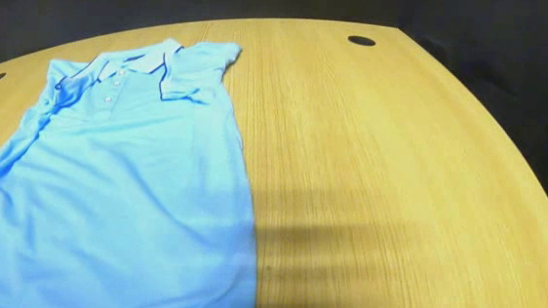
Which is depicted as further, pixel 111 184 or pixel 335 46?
pixel 335 46

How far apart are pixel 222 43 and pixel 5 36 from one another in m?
0.62

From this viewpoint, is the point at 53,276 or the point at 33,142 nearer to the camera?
the point at 53,276

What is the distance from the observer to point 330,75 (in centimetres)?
41.4

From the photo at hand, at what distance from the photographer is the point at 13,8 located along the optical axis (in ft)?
1.57

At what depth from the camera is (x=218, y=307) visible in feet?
0.56

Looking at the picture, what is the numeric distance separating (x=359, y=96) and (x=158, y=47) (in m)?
0.34

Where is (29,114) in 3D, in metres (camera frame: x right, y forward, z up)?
(-0.316, 0.322, 0.076)

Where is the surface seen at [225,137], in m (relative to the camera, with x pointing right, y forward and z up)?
(-0.045, 0.296, 0.018)

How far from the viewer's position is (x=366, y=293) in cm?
18.7

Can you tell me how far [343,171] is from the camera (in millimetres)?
274

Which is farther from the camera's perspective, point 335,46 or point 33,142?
point 335,46

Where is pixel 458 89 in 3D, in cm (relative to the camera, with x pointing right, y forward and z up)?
(29.5, 42.3, 12.7)

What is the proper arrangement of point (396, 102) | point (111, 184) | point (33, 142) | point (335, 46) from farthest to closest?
point (335, 46), point (396, 102), point (33, 142), point (111, 184)

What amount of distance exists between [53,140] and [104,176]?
115 millimetres

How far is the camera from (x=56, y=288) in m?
0.17

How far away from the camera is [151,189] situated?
0.815 feet

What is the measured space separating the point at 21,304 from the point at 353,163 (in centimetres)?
31.3

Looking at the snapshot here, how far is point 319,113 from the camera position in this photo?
1.120 feet

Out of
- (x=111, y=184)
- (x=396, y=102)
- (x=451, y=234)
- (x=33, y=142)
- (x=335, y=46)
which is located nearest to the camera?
(x=451, y=234)

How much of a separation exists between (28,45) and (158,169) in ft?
2.27

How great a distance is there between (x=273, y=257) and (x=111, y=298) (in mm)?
119

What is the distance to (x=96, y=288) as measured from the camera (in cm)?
17.2
